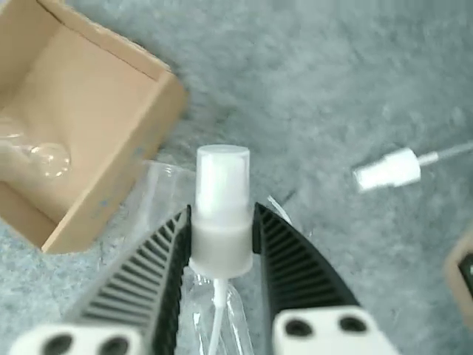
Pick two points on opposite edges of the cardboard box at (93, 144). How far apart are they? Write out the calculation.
Physical size ≈ 19.6 cm
Endpoints: (93, 22), (93, 241)
Size in pixels = 241 - 22 = 219 px
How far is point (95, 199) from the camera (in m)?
0.28
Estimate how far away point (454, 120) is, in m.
0.27
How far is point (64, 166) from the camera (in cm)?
34.1
